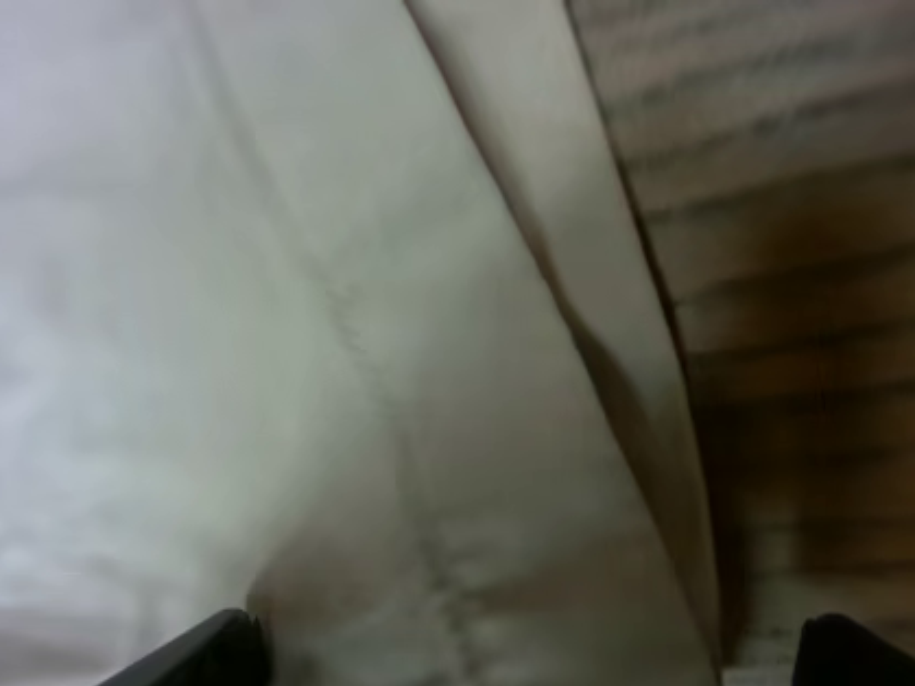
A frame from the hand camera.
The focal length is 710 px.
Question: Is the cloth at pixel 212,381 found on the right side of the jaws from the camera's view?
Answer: no

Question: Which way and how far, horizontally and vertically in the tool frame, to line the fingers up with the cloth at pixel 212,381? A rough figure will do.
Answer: 6 centimetres to the left; 2 centimetres up

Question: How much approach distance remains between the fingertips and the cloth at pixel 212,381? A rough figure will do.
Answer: roughly 4 centimetres

